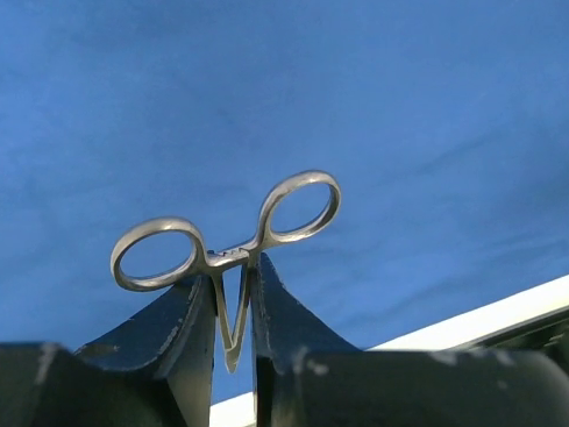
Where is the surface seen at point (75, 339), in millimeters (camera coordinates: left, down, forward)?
(146, 88, 310)

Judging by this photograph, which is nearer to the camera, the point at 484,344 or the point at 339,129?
the point at 339,129

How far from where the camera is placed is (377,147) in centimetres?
30.5

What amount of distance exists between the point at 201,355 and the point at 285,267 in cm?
23.8

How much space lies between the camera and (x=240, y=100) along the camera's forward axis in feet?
0.85

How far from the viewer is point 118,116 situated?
243 mm

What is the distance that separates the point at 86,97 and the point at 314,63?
127 millimetres

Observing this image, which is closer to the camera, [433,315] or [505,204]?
[505,204]

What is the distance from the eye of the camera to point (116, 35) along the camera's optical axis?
0.730 feet

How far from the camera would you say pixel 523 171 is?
0.36 meters

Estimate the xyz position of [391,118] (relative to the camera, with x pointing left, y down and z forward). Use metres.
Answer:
(-0.068, -0.061, 0.297)

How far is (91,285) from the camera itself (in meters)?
0.29

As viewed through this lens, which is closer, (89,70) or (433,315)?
(89,70)

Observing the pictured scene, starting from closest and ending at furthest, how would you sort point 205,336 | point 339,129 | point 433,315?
1. point 205,336
2. point 339,129
3. point 433,315

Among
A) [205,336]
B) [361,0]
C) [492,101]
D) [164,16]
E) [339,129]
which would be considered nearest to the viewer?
[205,336]

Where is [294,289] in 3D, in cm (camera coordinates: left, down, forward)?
(-0.7, 5.7, 35.0)

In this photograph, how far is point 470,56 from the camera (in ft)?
0.95

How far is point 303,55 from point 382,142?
3.25 inches

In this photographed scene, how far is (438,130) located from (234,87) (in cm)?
14.4

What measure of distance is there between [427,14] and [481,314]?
0.30 metres

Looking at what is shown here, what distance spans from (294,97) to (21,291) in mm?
209

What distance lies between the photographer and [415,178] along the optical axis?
32.9 cm

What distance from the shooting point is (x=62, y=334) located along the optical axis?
30.5 cm
